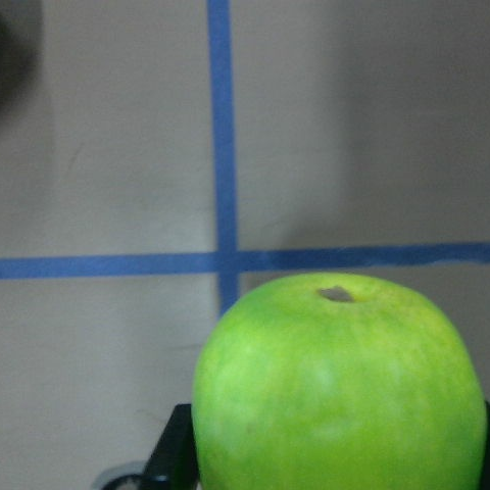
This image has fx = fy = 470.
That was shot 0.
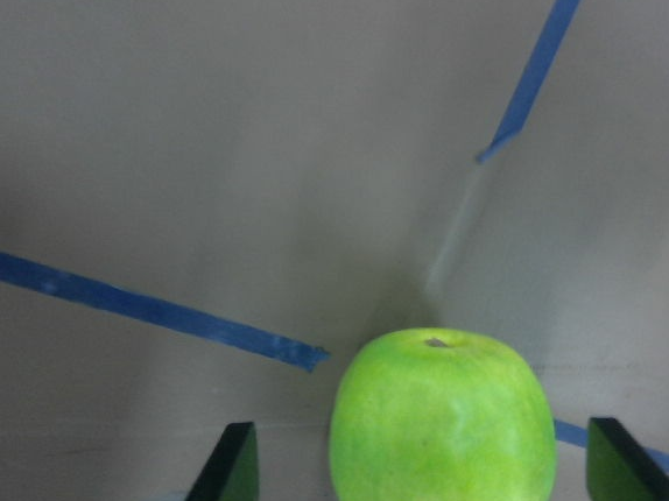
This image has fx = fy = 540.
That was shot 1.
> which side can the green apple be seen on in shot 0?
Right.
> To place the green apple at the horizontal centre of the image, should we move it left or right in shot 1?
Left.
